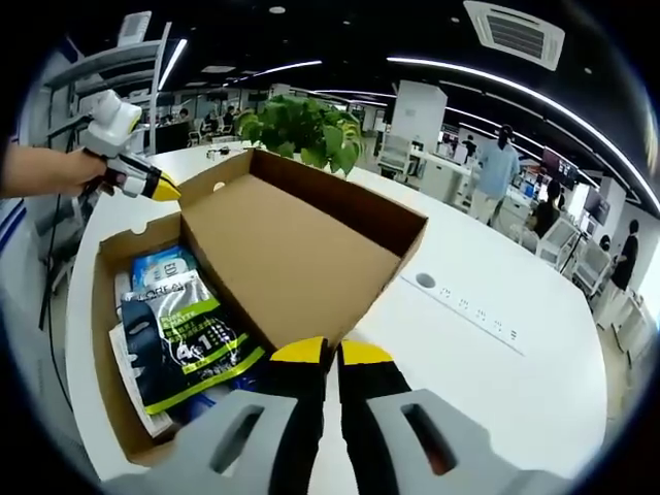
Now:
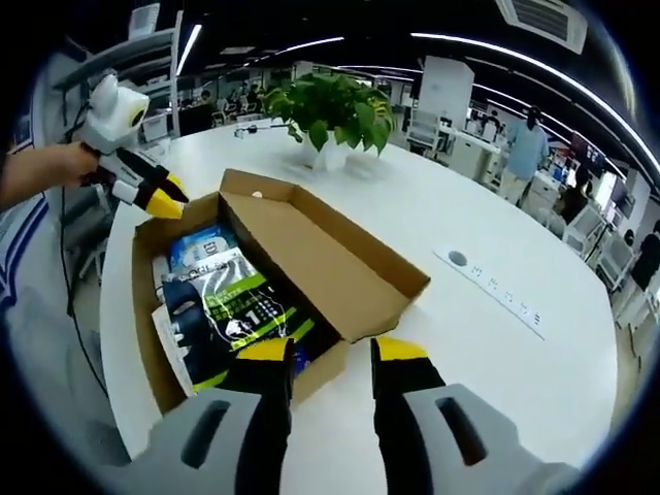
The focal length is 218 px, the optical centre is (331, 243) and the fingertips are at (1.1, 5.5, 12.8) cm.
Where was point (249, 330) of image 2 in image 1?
[200, 355]
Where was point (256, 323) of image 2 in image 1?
[207, 348]
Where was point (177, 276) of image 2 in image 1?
[136, 296]
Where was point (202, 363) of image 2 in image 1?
[153, 385]
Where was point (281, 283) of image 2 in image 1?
[232, 308]
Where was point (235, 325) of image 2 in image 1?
[187, 349]
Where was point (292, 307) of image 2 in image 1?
[244, 333]
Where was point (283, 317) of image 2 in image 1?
[234, 342]
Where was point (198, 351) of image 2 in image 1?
[150, 372]
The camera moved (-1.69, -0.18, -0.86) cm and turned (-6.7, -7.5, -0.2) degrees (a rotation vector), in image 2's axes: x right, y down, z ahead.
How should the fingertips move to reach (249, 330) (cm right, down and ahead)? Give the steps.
Same point in image 1: (200, 355)
Lens distortion: too large to triangulate
Estimated depth ≈ 17.0 cm
Right of the camera ≈ -7.2 cm
Down from the camera ≈ 7.6 cm
Offset = (right, down, depth) − fingertips = (-7.2, 7.6, 17.0) − (1.1, 5.5, 12.8) = (-8.3, 2.1, 4.2) cm
Between the fingers? no
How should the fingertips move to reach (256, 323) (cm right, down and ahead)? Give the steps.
Same point in image 1: (207, 348)
Lens distortion: too large to triangulate
Estimated depth ≈ 17.7 cm
Right of the camera ≈ -6.7 cm
Down from the camera ≈ 7.1 cm
Offset = (right, down, depth) − fingertips = (-6.7, 7.1, 17.7) − (1.1, 5.5, 12.8) = (-7.8, 1.6, 4.9) cm
Between the fingers? no
